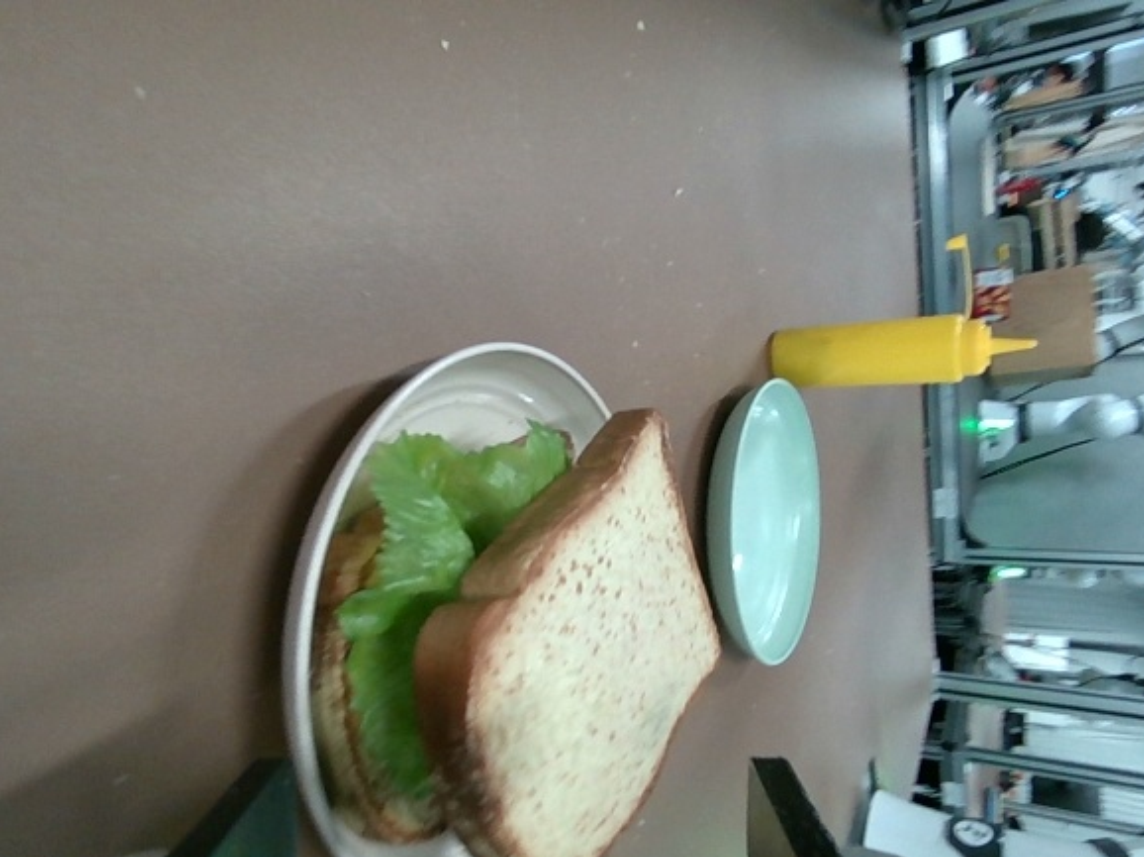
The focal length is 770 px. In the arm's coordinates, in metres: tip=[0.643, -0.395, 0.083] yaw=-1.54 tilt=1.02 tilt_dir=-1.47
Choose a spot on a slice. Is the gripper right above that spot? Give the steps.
Slice: pixel (563, 667)
Spot straight below the gripper: (297, 718)
Error right in the image ≈ 0.058 m
Error up in the image ≈ 0.005 m
Image right, in the arm's axes = (cos(yaw), sin(yaw)) = (cos(-1.54), sin(-1.54)) = (0.031, -1.000)
Image up, in the arm's axes = (-sin(yaw), cos(yaw)) = (1.000, 0.031)
Move = error right * image right + error up * image up = 0.058 * (0.031, -1.000) + 0.005 * (1.000, 0.031) = (0.007, -0.058) m
Goal = tip + move = (0.643, -0.395) + (0.007, -0.058) = (0.650, -0.453) m
Distance to move = sqrt(0.007^2 + (-0.058)^2) = 0.058 m
Lined up (within 0.02 m)? 0.058 >= 0.02, so no
